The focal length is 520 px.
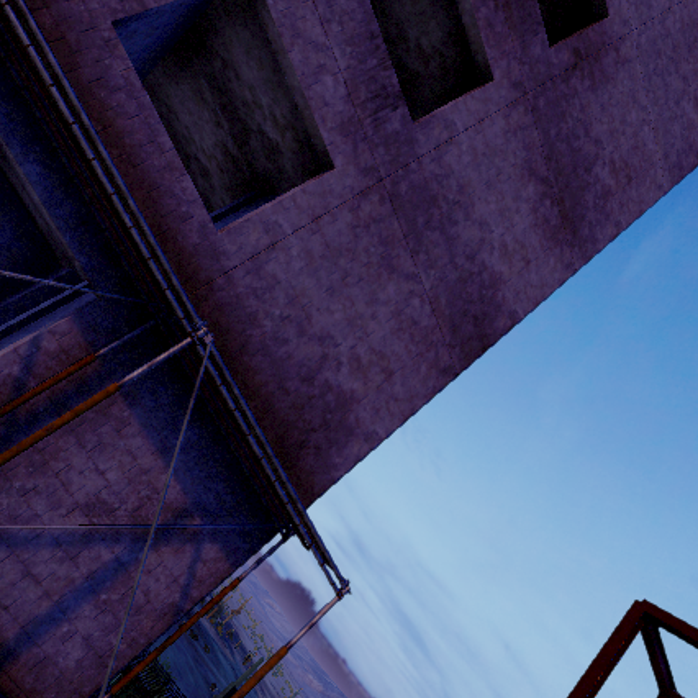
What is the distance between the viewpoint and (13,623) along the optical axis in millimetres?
6563

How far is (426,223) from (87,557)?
725cm

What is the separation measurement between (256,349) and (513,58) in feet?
24.5

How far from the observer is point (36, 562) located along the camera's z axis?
259 inches

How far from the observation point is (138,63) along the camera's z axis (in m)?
10.6

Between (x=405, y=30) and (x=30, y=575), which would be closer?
(x=30, y=575)

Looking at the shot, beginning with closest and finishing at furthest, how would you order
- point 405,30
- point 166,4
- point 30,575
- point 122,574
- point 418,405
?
point 166,4 → point 30,575 → point 122,574 → point 418,405 → point 405,30

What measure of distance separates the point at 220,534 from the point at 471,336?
569 cm

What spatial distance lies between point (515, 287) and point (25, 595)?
9522mm

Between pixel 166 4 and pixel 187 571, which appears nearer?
pixel 166 4

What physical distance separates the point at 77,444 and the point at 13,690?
10.2ft

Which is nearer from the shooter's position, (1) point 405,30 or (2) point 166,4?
(2) point 166,4

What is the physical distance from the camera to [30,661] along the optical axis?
22.2 feet

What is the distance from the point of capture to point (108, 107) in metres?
5.98

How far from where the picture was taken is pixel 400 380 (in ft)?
31.2

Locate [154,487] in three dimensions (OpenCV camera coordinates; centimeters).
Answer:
(-269, 187, 727)

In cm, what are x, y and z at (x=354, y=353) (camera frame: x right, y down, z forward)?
(7, 2, 882)

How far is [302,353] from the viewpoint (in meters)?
8.23

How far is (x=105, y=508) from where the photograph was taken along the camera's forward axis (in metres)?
6.94

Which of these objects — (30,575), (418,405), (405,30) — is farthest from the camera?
(405,30)

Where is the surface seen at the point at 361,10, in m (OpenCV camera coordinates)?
(0.20, -5.33, 7.72)

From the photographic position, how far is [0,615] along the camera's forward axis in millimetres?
6454

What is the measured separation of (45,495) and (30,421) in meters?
0.97
